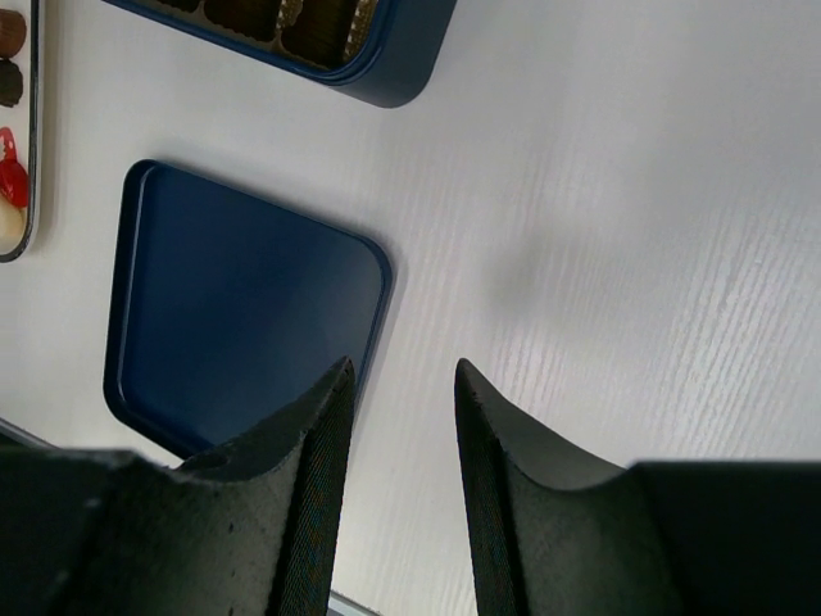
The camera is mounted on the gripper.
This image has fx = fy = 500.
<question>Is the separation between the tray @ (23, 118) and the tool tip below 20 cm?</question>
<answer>No</answer>
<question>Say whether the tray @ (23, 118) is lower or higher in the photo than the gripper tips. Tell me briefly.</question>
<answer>In the photo, the tray @ (23, 118) appears higher than the gripper tips.</answer>
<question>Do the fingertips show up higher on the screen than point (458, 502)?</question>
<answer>Yes.</answer>
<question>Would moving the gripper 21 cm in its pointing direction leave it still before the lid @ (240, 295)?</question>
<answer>No</answer>
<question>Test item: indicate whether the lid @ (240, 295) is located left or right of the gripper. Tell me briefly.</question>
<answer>Looks like left.</answer>
